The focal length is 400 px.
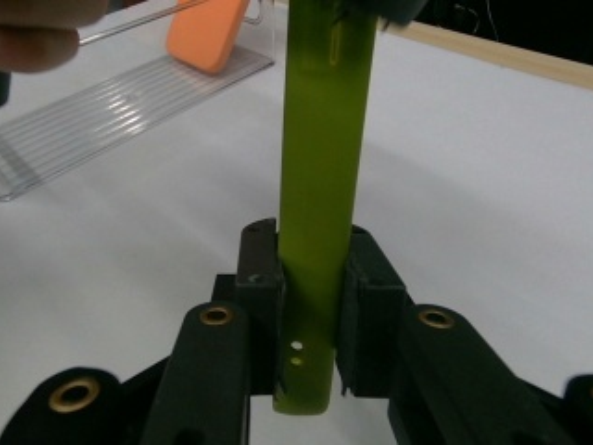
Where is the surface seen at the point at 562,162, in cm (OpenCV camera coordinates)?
(16.3, -3.7, 26.1)

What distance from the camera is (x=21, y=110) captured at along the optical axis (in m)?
0.31

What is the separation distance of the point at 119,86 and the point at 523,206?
317 millimetres

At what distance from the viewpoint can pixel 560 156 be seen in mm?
265

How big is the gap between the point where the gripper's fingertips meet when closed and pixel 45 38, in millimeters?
106

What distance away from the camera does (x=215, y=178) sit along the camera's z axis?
0.826 ft

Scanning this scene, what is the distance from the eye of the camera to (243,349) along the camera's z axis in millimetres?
60

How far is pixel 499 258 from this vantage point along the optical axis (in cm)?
20.9

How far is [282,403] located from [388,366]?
0.03 m

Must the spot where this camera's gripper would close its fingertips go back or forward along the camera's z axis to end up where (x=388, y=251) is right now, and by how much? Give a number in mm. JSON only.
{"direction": "forward", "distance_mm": 99}

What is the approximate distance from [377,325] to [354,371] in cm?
1.1

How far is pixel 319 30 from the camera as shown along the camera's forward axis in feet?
0.22

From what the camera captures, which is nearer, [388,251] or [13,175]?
[388,251]

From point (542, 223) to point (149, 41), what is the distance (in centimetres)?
38.3

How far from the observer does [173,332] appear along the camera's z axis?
178 mm

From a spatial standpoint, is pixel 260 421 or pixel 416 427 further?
pixel 260 421

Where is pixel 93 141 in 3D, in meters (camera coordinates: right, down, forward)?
(-0.147, -0.059, 0.281)

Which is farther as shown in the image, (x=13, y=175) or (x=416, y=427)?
(x=13, y=175)

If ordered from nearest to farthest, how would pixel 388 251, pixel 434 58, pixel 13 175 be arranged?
pixel 388 251, pixel 13 175, pixel 434 58

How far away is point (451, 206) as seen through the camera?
235mm

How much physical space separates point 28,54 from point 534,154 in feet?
0.91

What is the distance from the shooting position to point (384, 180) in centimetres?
25.0

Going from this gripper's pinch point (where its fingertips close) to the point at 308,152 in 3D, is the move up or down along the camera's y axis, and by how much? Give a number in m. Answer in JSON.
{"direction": "up", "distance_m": 0.019}

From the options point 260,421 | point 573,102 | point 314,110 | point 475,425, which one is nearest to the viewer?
point 475,425

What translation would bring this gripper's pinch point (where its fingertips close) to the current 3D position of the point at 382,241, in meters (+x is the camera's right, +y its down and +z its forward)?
(0.045, 0.004, 0.104)

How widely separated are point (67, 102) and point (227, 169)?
17.1 cm

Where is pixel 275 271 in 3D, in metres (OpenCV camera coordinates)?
(-0.004, 0.010, 0.079)
